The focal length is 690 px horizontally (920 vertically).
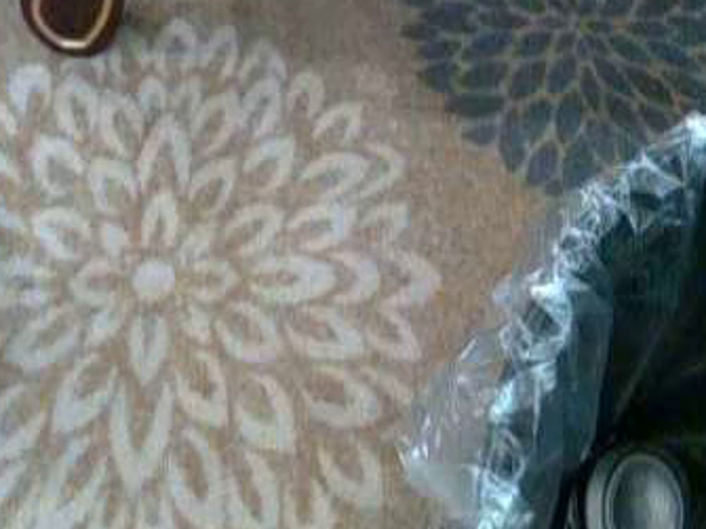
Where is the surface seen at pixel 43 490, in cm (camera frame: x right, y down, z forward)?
(-20.9, 11.5, 47.6)

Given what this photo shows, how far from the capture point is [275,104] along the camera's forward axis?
640mm

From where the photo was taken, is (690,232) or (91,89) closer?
(690,232)

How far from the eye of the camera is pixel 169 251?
564 millimetres

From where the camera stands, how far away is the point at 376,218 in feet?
1.940

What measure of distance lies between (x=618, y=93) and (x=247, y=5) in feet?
1.220

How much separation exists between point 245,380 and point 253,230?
0.104 metres

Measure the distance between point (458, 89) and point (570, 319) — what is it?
51.3 cm

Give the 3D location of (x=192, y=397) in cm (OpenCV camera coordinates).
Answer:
(-11.6, 7.4, 51.0)

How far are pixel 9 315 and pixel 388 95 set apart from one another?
34.5 centimetres

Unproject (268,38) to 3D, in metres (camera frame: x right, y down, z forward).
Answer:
(-0.078, -0.159, 0.674)

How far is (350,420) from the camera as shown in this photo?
508 mm

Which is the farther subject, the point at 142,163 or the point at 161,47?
the point at 161,47

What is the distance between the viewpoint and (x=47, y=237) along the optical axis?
1.853ft

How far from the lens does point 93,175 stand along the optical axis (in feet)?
1.946

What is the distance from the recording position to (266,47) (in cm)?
67.0

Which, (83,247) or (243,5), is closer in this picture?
(83,247)

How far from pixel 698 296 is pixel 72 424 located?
0.423 metres

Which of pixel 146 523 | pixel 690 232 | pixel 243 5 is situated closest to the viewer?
pixel 690 232

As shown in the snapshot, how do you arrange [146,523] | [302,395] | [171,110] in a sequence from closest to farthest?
1. [146,523]
2. [302,395]
3. [171,110]

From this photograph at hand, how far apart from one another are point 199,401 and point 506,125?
13.39 inches

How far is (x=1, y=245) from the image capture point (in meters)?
0.558

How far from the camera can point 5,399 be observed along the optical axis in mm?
504
